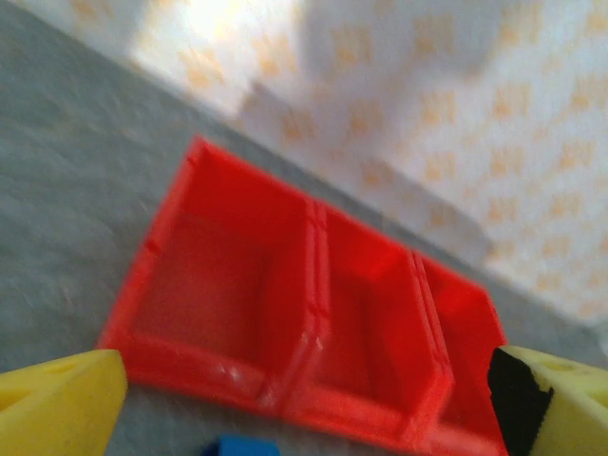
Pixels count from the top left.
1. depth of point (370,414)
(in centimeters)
27.7 centimeters
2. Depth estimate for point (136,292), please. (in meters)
0.206 meters
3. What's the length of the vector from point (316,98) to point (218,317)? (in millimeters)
323 millimeters
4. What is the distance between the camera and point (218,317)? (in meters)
0.301 meters
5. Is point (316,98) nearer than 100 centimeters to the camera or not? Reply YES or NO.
YES
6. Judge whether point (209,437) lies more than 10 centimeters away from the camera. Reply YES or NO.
YES
